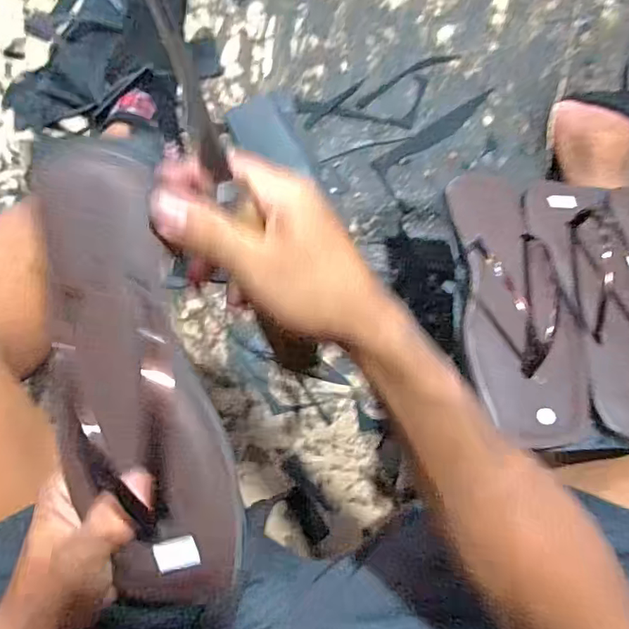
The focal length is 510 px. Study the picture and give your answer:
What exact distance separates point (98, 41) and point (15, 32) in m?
0.109

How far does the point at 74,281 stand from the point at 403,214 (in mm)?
438

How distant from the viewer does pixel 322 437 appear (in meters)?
0.600

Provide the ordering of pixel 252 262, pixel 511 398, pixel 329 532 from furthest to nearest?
pixel 329 532 > pixel 511 398 > pixel 252 262

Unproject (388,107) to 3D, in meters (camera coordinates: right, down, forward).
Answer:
(0.092, -0.259, 0.634)

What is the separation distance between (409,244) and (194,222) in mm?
405

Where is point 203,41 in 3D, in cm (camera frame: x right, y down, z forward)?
(-13.7, -33.9, 62.8)

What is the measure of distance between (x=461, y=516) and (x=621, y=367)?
8.26 inches

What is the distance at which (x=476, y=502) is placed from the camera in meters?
0.286

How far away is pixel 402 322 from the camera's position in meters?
0.272

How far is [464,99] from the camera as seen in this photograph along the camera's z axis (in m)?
0.632

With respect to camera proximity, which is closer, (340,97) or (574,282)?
(574,282)

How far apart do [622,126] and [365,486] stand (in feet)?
1.603

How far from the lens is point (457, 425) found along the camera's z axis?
0.897ft

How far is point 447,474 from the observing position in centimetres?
28.7

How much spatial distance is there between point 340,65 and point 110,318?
0.503 metres

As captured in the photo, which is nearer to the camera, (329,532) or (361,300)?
(361,300)

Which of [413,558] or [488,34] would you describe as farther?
[488,34]

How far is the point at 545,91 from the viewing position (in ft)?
2.025

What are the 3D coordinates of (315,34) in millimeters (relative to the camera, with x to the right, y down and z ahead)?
(1, -352, 636)

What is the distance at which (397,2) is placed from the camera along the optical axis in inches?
25.20

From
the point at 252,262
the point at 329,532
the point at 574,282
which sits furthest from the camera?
the point at 329,532

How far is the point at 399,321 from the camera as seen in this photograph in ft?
0.889
